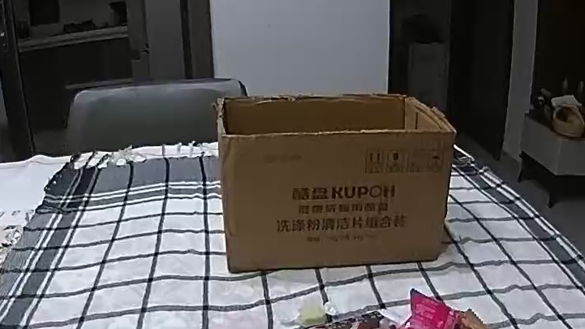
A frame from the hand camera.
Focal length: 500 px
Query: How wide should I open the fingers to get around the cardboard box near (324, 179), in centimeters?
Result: It measures about 22.6 cm.
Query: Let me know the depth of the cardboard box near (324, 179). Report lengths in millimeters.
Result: Depth: 468 mm.
